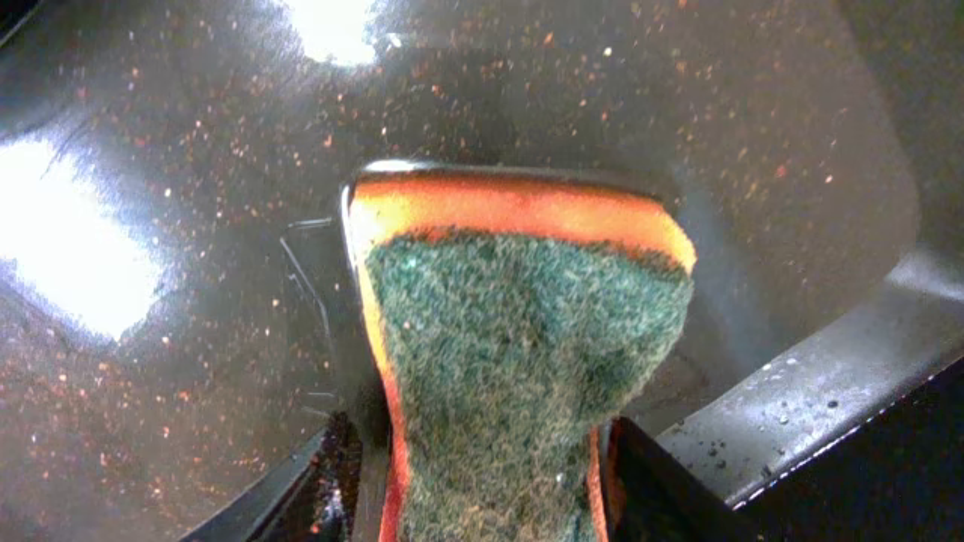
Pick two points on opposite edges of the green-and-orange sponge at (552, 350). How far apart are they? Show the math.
Physical span ≈ 5.2 cm
Opposite edges: (372, 350), (671, 350)
Span in pixels = 671 − 372 = 299 px
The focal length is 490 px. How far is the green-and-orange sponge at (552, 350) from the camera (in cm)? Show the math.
Depth = focal length × physical span ÷ span in pixels = 490 × 5.2 ÷ 299 = 8.5 cm
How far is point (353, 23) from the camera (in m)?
0.081
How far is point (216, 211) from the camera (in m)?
0.088
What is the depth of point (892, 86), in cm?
9.6
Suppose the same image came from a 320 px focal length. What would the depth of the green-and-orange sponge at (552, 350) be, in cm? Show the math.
Depth = focal length × physical span ÷ span in pixels = 320 × 5.2 ÷ 299 = 5.6 cm
